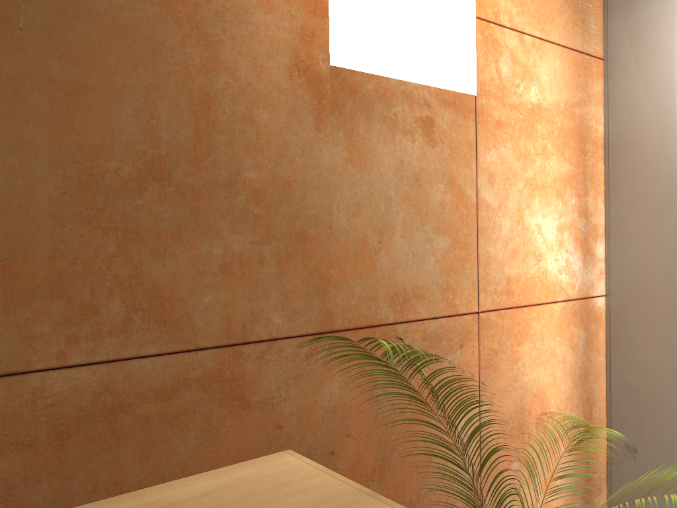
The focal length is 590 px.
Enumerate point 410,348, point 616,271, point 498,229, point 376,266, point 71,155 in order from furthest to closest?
point 616,271
point 498,229
point 376,266
point 71,155
point 410,348

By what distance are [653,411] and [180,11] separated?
2187mm

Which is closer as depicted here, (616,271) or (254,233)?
(254,233)

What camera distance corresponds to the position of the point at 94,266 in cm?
121

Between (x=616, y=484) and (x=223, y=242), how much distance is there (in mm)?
2004

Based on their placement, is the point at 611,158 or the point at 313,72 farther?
the point at 611,158

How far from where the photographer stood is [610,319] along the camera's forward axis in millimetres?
2413

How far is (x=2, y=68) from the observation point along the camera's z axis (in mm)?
1104

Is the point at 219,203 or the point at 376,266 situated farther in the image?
the point at 376,266

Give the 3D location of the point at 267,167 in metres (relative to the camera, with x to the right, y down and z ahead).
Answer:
(-0.18, -0.21, 1.45)

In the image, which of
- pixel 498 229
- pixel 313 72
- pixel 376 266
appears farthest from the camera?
pixel 498 229

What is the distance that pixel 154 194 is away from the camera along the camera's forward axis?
128cm

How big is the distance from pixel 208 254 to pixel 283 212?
230 mm

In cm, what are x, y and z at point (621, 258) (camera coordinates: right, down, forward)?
(114, 2, 237)

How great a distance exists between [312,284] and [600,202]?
1466mm

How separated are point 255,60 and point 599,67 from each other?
1.62 meters

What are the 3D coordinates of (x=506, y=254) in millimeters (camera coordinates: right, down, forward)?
(583, 3, 2031)

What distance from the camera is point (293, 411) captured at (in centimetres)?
150

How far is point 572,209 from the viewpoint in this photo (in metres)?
2.28

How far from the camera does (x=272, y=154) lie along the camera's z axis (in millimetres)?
1461

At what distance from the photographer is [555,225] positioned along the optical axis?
2.21 metres

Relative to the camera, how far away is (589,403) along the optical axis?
7.74 feet

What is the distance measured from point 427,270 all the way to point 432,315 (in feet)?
0.46
